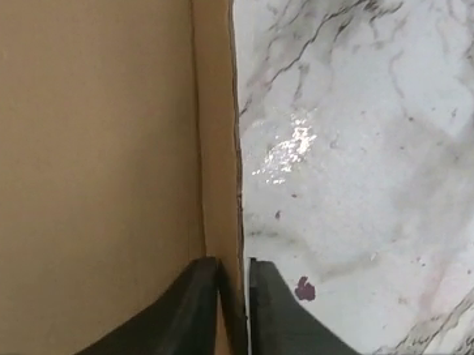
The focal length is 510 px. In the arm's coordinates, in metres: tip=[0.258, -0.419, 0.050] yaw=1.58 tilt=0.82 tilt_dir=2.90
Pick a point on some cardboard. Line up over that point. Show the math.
Cardboard: pixel (35, 136)
Going straight down, the gripper lands at: (233, 272)
Offset right in the picture ~ -0.056 m
Offset up in the picture ~ 0.040 m
Picture right, in the arm's axes = (cos(yaw), sin(yaw)) = (cos(1.58), sin(1.58)) = (-0.009, 1.000)
Picture up, in the arm's axes = (-sin(yaw), cos(yaw)) = (-1.000, -0.009)
Move = offset right * picture right + offset up * picture up = -0.056 * (-0.009, 1.000) + 0.040 * (-1.000, -0.009) = (-0.039, -0.056) m
New position = tip + move = (0.258, -0.419) + (-0.039, -0.056) = (0.219, -0.475) m
Length of the move = sqrt((-0.039)**2 + (-0.056)**2) = 0.068 m
Lined up before the move (within 0.02 m)? 0.068 >= 0.02, so no
